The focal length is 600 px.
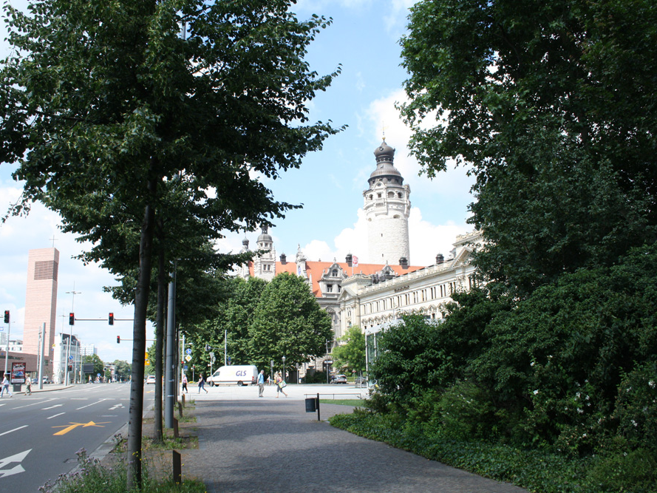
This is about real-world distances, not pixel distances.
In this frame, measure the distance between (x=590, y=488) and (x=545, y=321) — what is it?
141 inches

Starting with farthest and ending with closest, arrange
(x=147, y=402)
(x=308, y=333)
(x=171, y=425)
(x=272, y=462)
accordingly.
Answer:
(x=308, y=333), (x=147, y=402), (x=171, y=425), (x=272, y=462)

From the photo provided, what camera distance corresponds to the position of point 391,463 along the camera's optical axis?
1066 cm

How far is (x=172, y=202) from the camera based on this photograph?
1257 centimetres

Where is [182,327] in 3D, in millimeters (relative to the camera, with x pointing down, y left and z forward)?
(3785, 6780, 27937)

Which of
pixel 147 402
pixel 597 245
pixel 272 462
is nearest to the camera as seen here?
pixel 272 462

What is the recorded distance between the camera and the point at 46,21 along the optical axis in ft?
28.5

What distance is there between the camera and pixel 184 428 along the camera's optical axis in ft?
57.3

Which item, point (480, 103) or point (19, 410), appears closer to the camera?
point (480, 103)

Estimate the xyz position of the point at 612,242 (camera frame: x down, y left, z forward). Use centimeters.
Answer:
(-10, -615, 1317)

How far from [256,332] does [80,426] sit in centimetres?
5665

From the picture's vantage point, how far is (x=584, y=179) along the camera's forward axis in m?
14.1

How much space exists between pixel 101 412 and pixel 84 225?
16775 mm

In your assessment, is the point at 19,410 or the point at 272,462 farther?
the point at 19,410

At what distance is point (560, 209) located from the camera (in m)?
14.0

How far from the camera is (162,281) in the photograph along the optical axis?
13.6m

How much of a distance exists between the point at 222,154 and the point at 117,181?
4.85 feet

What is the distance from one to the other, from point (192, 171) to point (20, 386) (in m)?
52.3

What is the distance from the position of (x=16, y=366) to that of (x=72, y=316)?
53.6ft

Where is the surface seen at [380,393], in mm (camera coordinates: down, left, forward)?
(4146, -1455, 17011)

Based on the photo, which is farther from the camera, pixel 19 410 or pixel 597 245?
pixel 19 410

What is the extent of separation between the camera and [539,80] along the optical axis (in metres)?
17.7

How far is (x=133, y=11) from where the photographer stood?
7.86 metres
